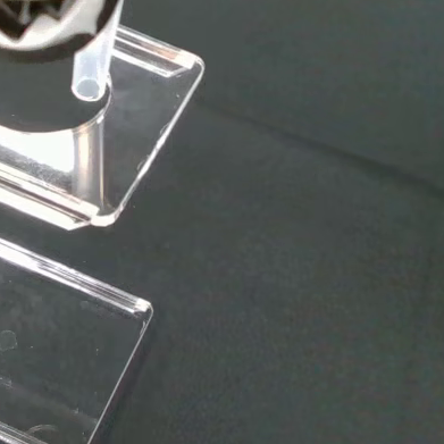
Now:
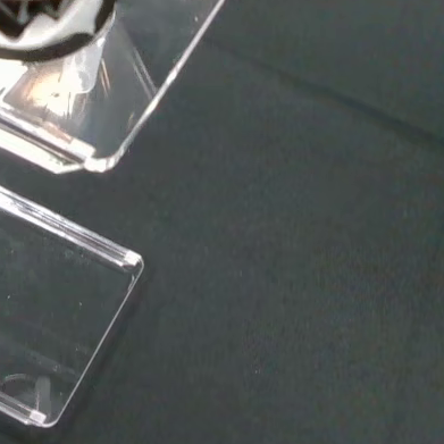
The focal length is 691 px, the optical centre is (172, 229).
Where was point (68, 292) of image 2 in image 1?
[85, 339]
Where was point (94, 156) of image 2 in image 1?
[99, 213]
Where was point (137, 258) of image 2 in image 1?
[147, 305]
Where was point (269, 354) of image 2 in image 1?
[274, 388]
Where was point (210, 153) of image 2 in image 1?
[209, 205]
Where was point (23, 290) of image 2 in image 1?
[44, 340]
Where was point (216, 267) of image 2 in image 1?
[220, 309]
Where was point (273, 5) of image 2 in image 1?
[260, 67]
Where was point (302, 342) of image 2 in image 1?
[305, 375]
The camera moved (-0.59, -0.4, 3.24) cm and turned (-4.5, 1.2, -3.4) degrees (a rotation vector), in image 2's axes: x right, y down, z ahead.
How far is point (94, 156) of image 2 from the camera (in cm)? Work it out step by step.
In image 1: (99, 213)
Lens distortion: small
Without the rotation = (99, 213) rotated by (4.5, -1.2, 3.4) degrees = (87, 154)
Shift in x = 87 - 94 = -7 px, too small to triangulate
Depth by eye ≈ 15.3 cm
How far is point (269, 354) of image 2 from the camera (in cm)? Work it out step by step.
In image 1: (274, 388)
Lens distortion: small
Without the rotation = (274, 388) rotated by (4.5, -1.2, 3.4) degrees = (250, 337)
Shift in x = 250 - 269 = -19 px
Pixels from centre = 250 - 172 = 78 px
Depth = (focal length · move right - pixels from centre · move ahead) / shift = (691 · (-0.59) - 78 · 3.24) / (-19) = (-407.69 - 252.72) / (-19) = -660.41 / (-19) = 34.8 cm
